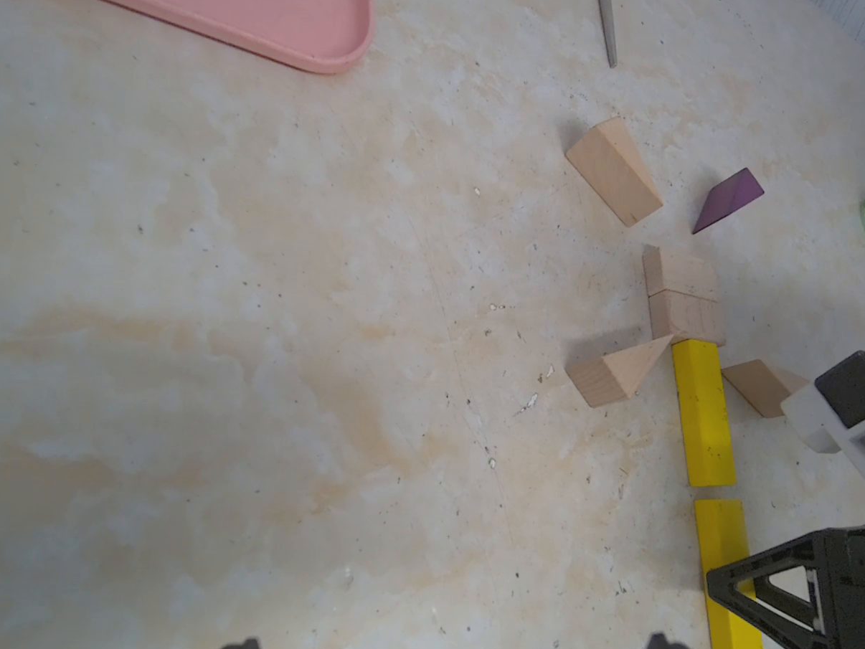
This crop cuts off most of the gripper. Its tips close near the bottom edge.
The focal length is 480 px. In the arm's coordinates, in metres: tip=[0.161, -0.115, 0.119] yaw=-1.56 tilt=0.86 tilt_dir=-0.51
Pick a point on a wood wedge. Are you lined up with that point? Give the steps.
Wood wedge: at (615, 376)
Going straight down, the gripper lands at: (293, 576)
Gap right in the picture ≈ 0.153 m
Gap up in the picture ≈ 0.085 m
Picture right, in the arm's axes = (cos(yaw), sin(yaw)) = (cos(-1.56), sin(-1.56)) = (0.011, -1.000)
Picture up, in the arm's axes = (-sin(yaw), cos(yaw)) = (1.000, 0.011)
Move = gap right × picture right + gap up × picture up = 0.153 × (0.011, -1.000) + 0.085 × (1.000, 0.011) = (0.087, -0.152) m
New position = tip + move = (0.161, -0.115) + (0.087, -0.152) = (0.248, -0.267) m
Length of the move = √(0.087² + (-0.152)²) = 0.175 m
Lined up (within 0.02 m)? 0.175 ≥ 0.02, so no
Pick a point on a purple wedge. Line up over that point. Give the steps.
Purple wedge: at (729, 199)
Going straight down, the gripper lands at: (293, 576)
Gap right in the picture ≈ 0.293 m
Gap up in the picture ≈ 0.226 m
Picture right, in the arm's axes = (cos(yaw), sin(yaw)) = (cos(-1.56), sin(-1.56)) = (0.011, -1.000)
Picture up, in the arm's axes = (-sin(yaw), cos(yaw)) = (1.000, 0.011)
Move = gap right × picture right + gap up × picture up = 0.293 × (0.011, -1.000) + 0.226 × (1.000, 0.011) = (0.229, -0.291) m
New position = tip + move = (0.161, -0.115) + (0.229, -0.291) = (0.390, -0.406) m
Length of the move = √(0.229² + (-0.291)²) = 0.370 m
Lined up to begin with (within 0.02 m)? 0.370 ≥ 0.02, so no
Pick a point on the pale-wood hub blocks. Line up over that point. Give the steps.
Pale-wood hub blocks: at (686, 301)
Going straight down, the gripper lands at: (293, 576)
Gap right in the picture ≈ 0.242 m
Gap up in the picture ≈ 0.145 m
Picture right, in the arm's axes = (cos(yaw), sin(yaw)) = (cos(-1.56), sin(-1.56)) = (0.011, -1.000)
Picture up, in the arm's axes = (-sin(yaw), cos(yaw)) = (1.000, 0.011)
Move = gap right × picture right + gap up × picture up = 0.242 × (0.011, -1.000) + 0.145 × (1.000, 0.011) = (0.148, -0.240) m
New position = tip + move = (0.161, -0.115) + (0.148, -0.240) = (0.309, -0.355) m
Length of the move = √(0.148² + (-0.240)²) = 0.282 m
Lined up to begin with (within 0.02 m)? 0.282 ≥ 0.02, so no
